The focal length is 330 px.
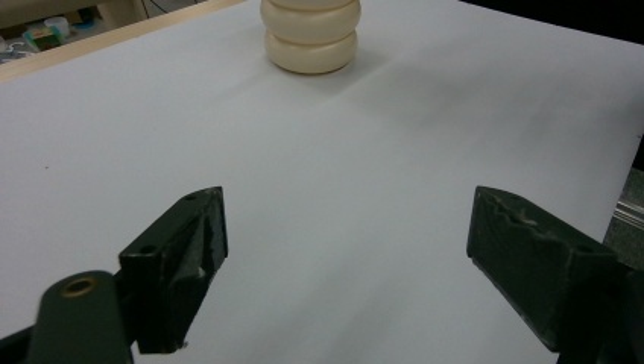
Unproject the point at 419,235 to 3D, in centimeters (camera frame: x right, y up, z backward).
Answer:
(6.5, -3.5, -21.8)

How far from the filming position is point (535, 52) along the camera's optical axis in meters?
0.41

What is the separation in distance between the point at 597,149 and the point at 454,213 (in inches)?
6.46

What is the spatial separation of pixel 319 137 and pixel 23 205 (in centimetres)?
21.7

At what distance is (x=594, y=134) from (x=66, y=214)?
435 mm

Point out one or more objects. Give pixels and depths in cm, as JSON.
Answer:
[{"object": "cup", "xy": [310, 34], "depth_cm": 31.0}]

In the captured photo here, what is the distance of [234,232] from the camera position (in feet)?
0.70

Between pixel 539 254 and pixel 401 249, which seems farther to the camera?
pixel 401 249

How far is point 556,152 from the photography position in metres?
0.28

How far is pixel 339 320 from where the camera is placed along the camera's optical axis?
0.18m

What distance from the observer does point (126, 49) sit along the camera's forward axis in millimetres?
379

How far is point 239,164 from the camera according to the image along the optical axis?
258 mm

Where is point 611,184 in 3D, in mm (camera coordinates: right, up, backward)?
(227, -2, -257)

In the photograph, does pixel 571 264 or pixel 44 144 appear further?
pixel 44 144

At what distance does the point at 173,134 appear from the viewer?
0.916 ft

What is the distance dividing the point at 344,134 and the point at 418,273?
0.449ft

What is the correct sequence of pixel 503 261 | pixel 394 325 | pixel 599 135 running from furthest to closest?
pixel 599 135 > pixel 394 325 > pixel 503 261

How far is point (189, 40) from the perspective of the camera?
1.307 feet
